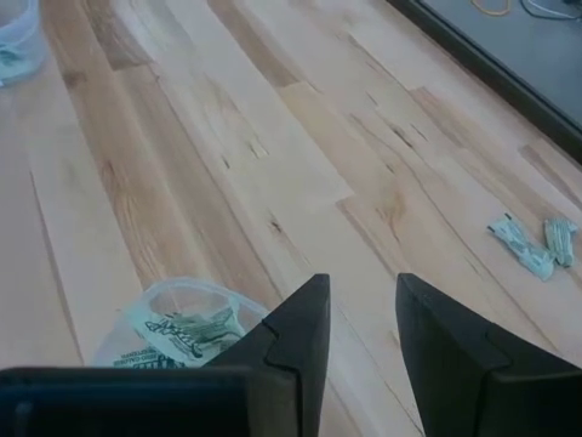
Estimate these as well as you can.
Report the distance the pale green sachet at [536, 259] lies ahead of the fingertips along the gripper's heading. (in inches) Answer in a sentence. The approach-axis offset between the TCP and the pale green sachet at [536, 259] is 7.3 in.
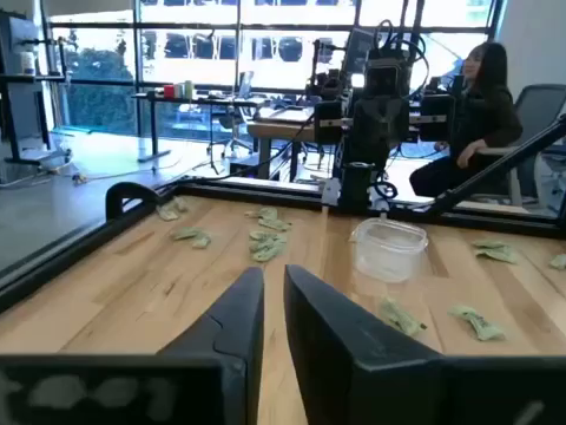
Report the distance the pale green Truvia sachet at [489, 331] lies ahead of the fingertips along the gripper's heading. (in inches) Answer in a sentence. The approach-axis offset between the TCP and the pale green Truvia sachet at [489, 331] is 9.3 in.
